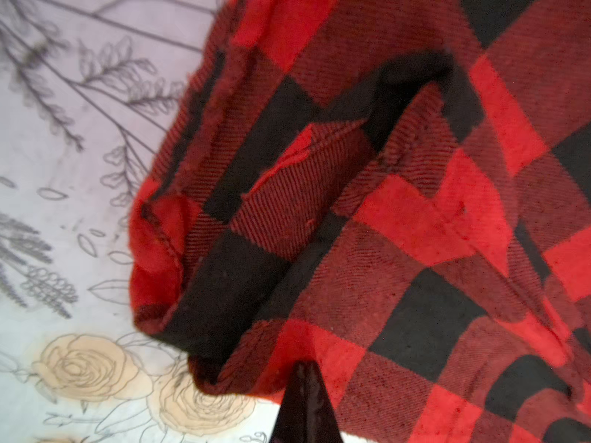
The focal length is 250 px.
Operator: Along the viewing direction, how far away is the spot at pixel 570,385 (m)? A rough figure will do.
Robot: 0.12 m.
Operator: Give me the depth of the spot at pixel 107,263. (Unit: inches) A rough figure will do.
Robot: 3 in.
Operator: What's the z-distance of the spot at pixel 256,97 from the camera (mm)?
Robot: 65 mm.
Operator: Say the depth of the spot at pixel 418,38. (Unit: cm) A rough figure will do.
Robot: 7 cm.
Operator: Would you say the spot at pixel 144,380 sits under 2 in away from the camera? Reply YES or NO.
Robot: NO.
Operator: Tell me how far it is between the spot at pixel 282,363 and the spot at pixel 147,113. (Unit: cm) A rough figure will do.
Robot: 8 cm.
